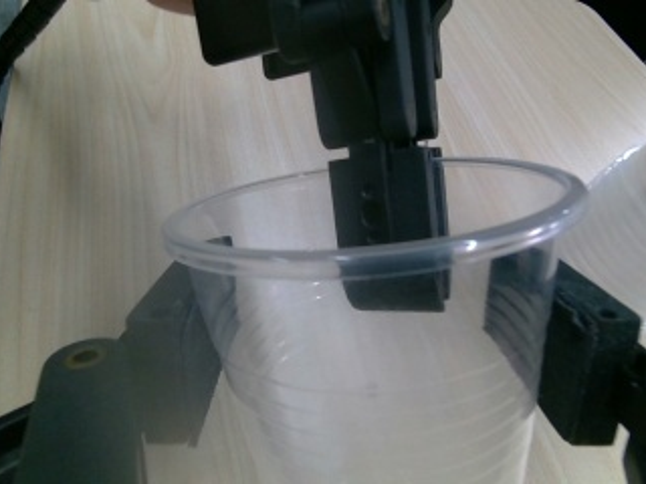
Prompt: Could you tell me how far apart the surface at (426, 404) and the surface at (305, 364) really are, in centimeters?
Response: 2.0 cm

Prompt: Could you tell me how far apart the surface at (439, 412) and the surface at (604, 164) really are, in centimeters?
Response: 36.4 cm

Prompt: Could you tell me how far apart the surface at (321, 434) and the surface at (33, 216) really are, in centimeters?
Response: 18.3 cm

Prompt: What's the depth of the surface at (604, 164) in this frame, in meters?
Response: 0.353 m

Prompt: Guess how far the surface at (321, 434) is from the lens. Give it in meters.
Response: 0.073 m

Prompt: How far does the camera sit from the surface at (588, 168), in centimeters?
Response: 34.3 cm

